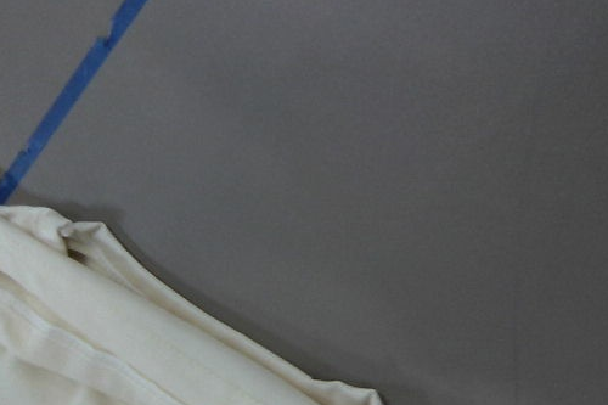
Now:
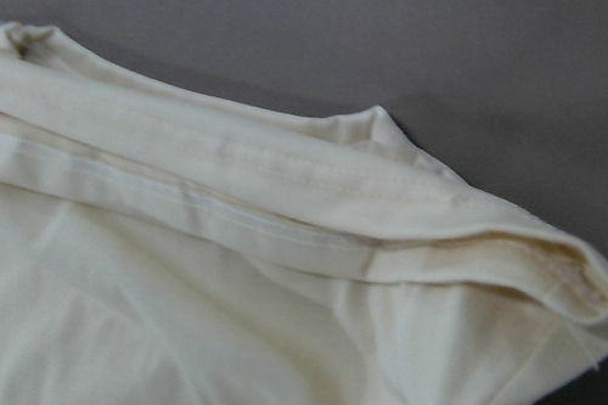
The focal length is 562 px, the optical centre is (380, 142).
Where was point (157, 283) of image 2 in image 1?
out of view
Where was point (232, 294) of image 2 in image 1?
out of view
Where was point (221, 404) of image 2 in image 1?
out of view
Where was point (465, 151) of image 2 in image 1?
out of view
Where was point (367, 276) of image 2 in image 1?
out of view
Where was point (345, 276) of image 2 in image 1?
out of view
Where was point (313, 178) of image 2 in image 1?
out of view
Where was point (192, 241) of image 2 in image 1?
out of view
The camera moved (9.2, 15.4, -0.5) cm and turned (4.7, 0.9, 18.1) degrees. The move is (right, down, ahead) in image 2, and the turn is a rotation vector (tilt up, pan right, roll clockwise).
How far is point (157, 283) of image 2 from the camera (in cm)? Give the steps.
Match in image 1: out of view, so can't triangulate
Estimated depth ≈ 23.5 cm
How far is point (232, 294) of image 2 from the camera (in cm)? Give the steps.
Match in image 1: out of view, so can't triangulate
Estimated depth ≈ 22.9 cm
